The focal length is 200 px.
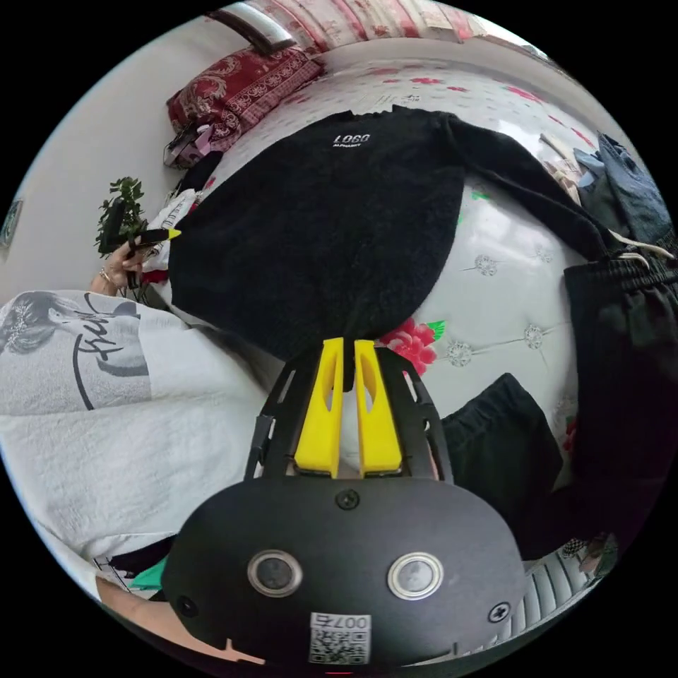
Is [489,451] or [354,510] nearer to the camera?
[354,510]

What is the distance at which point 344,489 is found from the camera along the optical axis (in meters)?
0.047

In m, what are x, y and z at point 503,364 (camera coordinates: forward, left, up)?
(0.243, -0.259, -0.027)

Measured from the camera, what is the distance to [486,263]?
0.264 m

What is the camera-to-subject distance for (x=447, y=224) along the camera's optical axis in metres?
0.285

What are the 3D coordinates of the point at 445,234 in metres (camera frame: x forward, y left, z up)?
(0.286, -0.193, 0.195)

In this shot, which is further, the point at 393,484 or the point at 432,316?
the point at 432,316

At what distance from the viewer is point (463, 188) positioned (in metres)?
0.281

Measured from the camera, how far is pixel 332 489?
0.155 feet

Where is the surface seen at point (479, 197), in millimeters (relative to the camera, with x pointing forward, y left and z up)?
(269, -290, 300)

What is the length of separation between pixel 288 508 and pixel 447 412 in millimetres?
295

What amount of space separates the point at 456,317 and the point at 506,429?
0.193 m

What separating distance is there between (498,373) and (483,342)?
0.180 ft

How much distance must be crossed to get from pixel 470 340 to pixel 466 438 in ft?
0.479

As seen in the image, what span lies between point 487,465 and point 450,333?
21.7 cm

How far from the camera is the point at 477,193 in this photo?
0.889 feet

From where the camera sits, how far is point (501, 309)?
0.822 ft

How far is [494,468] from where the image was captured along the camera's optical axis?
8.37 inches

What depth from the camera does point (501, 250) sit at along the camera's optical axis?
253 millimetres

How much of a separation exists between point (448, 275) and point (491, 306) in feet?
0.287

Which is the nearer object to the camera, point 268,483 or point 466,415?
point 268,483
